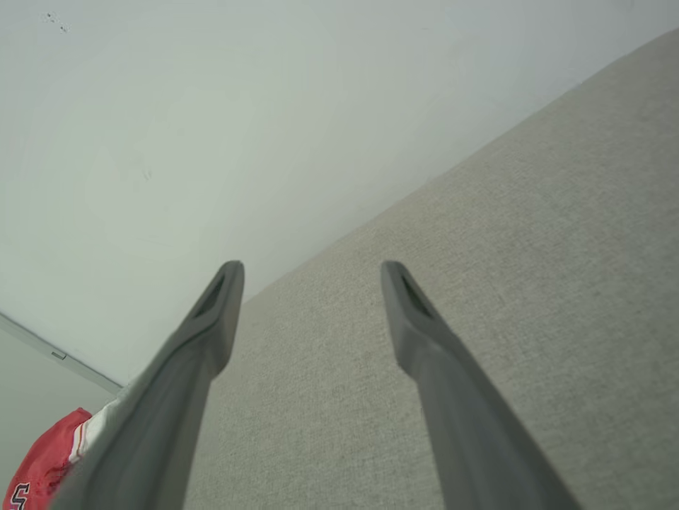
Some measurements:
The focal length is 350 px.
Quick one: the garment at [44, 460] or the spot at pixel [146, 245], which is farther out from the camera?
A) the garment at [44, 460]
B) the spot at pixel [146, 245]
=> B
Where along the depth axis is the spot at pixel [163, 79], counting from the camera?
A) 1.02 metres
B) 0.54 metres
=> B
Estimate how far the garment at [44, 460] lies from the spot at pixel [476, 469] in the physical scene.
A) 0.45 metres
B) 0.66 metres
=> B
Distance between the spot at pixel [500, 450] and the spot at pixel [146, 245] please
A) 0.37 metres
B) 0.79 metres
=> B
How far into the scene is the spot at pixel [31, 234], counting from the camera?
A) 1.44 metres
B) 2.99 metres
C) 6.20 metres
D) 0.70 metres
=> D
Tell me if the spot at pixel [476, 469] is farther away than the spot at pixel [337, 152].
A) Yes
B) No
=> B
